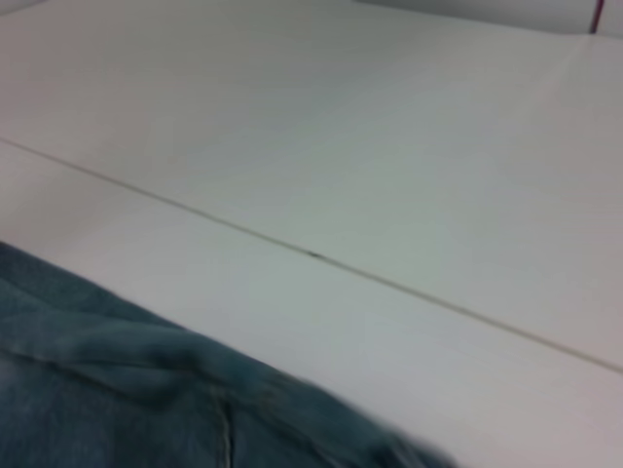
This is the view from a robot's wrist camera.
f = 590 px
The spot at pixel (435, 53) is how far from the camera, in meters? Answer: About 0.784 meters from the camera.
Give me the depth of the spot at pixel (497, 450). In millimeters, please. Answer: Depth: 308 millimeters.
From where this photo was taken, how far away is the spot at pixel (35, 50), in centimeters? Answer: Depth: 79.9 centimeters.
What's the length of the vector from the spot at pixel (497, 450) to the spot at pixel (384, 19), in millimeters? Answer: That's roughly 734 millimeters.
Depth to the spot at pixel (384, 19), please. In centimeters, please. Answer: 89.8 centimeters or so.
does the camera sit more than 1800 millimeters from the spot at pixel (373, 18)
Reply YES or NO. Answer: NO.
